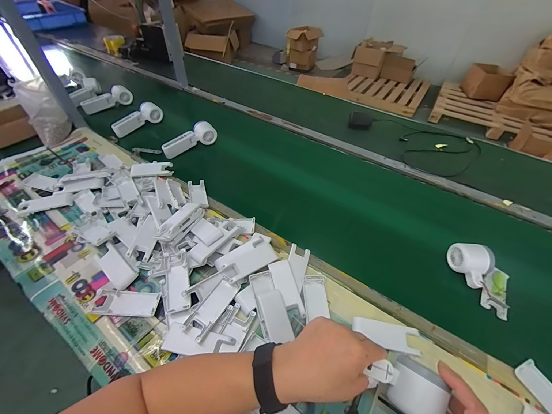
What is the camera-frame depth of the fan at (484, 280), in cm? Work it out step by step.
Edges: (449, 247), (507, 319)
True size parallel to the image plane ≈ 17.6 cm
Size in the image = sqrt((507 - 449)^2 + (319 - 247)^2) = 92 px
Focal length ≈ 240 px
Distance = focal length * true size / size in the image = 240 * 17.6 / 92 = 45.9 cm
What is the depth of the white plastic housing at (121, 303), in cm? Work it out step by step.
Edges: (93, 308), (155, 312)
True size parallel to the image plane ≈ 10.6 cm
Size in the image = sqrt((155 - 93)^2 + (312 - 308)^2) = 62 px
Distance = focal length * true size / size in the image = 240 * 10.6 / 62 = 41.0 cm
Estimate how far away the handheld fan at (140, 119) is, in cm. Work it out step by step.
Edges: (111, 128), (161, 108)
True size parallel to the image plane ≈ 18.0 cm
Size in the image = sqrt((161 - 111)^2 + (128 - 108)^2) = 54 px
Distance = focal length * true size / size in the image = 240 * 18.0 / 54 = 80.0 cm
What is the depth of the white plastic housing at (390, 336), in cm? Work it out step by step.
Edges: (352, 321), (419, 336)
True size parallel to the image plane ≈ 11.0 cm
Size in the image = sqrt((419 - 352)^2 + (336 - 321)^2) = 69 px
Distance = focal length * true size / size in the image = 240 * 11.0 / 69 = 38.3 cm
